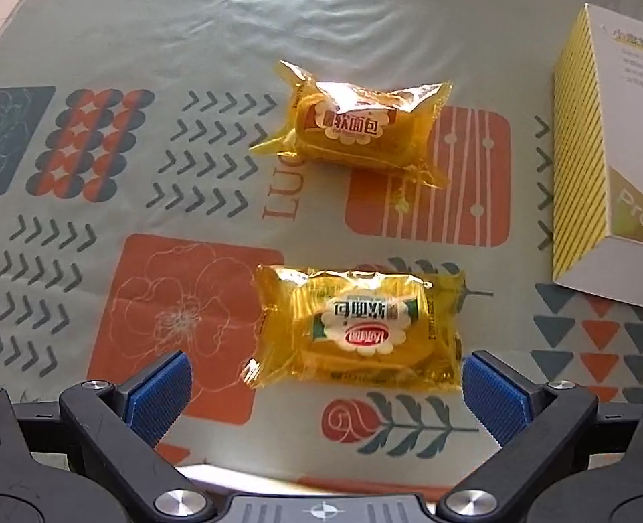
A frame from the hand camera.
Given the point at (167, 61) and the point at (85, 221), the farther one from the lens is the point at (167, 61).
The point at (241, 327) appears at a camera distance of twenty-seven centimetres.
The vector from the point at (167, 61) to the point at (241, 327) has a length of twenty-two centimetres.
